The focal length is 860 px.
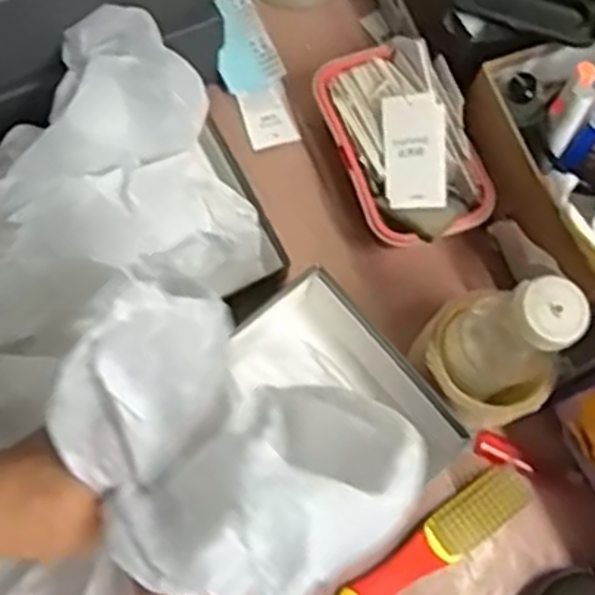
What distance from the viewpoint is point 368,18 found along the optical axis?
751 mm

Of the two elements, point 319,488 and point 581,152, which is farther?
point 581,152

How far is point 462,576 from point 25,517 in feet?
1.127

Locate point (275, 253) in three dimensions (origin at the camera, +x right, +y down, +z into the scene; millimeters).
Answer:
(-18, -35, 658)

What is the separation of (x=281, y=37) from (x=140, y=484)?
1.631 feet

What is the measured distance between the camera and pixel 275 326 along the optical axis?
633mm

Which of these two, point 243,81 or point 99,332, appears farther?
point 243,81

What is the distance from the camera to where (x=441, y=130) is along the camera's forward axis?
643 mm

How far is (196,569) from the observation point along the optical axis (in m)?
0.350

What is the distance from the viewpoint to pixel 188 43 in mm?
649

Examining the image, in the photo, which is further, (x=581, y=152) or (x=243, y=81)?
(x=243, y=81)

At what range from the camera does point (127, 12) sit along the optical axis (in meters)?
0.583

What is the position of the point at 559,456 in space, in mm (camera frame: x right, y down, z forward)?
(192, 115, 654)

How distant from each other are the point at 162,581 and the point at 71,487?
6.9cm

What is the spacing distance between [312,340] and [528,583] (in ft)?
0.751

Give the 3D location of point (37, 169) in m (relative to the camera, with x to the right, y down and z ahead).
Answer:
(-0.183, -0.090, 0.589)

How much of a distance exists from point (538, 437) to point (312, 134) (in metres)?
0.298

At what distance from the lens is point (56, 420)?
0.370 m

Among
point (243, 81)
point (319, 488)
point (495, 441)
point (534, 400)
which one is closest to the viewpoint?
point (319, 488)

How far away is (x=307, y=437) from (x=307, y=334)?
0.815 ft

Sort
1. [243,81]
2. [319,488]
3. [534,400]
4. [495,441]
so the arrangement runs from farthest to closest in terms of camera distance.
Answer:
[243,81], [495,441], [534,400], [319,488]

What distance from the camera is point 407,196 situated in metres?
0.645

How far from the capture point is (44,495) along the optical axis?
40.1 centimetres
